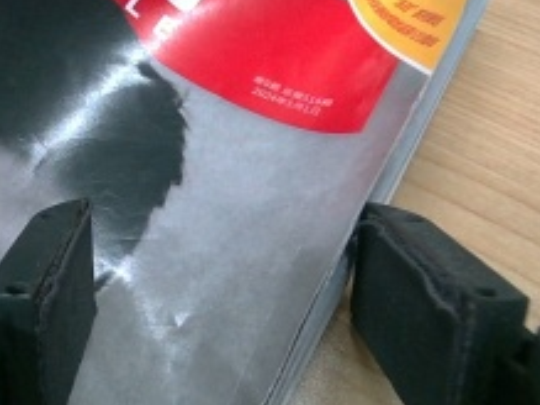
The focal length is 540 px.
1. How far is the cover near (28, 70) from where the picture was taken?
0.12m
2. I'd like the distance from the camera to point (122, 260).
0.09m
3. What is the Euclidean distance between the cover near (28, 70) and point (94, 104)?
0.02m
